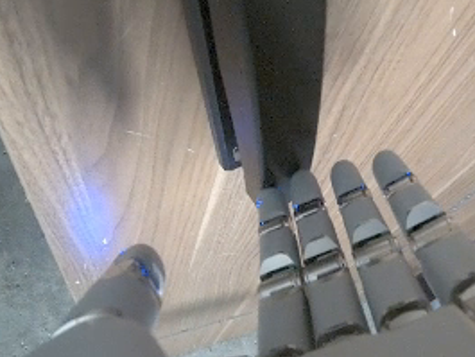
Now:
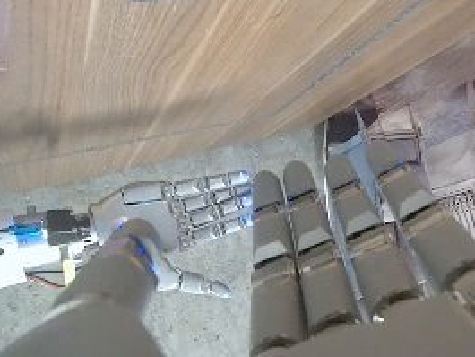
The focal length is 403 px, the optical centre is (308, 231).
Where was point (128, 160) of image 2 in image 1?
[216, 338]
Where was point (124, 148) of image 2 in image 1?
[214, 327]
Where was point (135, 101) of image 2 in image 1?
[229, 289]
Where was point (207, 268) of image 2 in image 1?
out of view
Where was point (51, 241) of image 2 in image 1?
out of view
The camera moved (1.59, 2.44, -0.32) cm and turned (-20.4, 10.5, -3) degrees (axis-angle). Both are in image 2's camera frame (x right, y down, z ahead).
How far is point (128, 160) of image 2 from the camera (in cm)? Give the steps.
In image 1: (216, 338)
Lens distortion: small, but non-square pixels can throw off triangulation
Estimated depth ~ 82.0 cm
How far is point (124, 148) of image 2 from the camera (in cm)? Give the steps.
In image 1: (214, 327)
Lens distortion: small, but non-square pixels can throw off triangulation
Estimated depth ~ 72.4 cm
